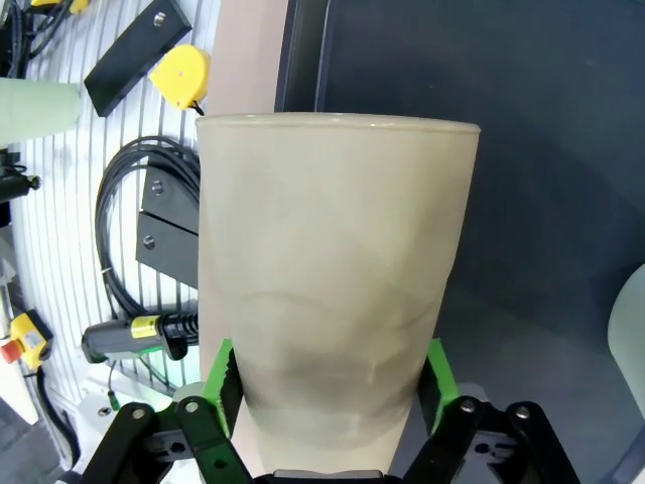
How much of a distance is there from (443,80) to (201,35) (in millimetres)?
275

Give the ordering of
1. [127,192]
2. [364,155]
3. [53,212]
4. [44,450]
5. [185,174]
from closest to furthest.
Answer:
[364,155]
[185,174]
[127,192]
[53,212]
[44,450]

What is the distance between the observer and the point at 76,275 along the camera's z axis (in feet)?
1.433

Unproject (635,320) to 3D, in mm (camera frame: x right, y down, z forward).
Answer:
(135, 29, 116)

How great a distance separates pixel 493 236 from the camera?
5.82 inches

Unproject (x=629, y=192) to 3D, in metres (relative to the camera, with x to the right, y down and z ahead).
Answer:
(0.137, -0.027, 0.123)

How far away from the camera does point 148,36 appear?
0.295 metres

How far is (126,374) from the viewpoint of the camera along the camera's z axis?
0.464 meters

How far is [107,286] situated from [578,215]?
48.2cm

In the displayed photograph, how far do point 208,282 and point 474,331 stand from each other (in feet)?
0.464

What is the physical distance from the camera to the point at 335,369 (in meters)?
0.095

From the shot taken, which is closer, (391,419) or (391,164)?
(391,164)

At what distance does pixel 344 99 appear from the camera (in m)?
0.148

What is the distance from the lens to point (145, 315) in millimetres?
407

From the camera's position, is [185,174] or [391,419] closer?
[391,419]

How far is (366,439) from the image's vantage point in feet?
0.378

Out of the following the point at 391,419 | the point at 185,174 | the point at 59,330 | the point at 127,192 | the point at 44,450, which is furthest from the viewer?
the point at 44,450

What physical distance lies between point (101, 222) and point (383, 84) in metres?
0.384

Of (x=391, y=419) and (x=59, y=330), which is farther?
(x=59, y=330)

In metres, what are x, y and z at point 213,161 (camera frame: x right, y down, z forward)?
(-0.025, -0.020, 0.077)

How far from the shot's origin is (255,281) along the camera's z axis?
86mm

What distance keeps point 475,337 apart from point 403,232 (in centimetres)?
11.2
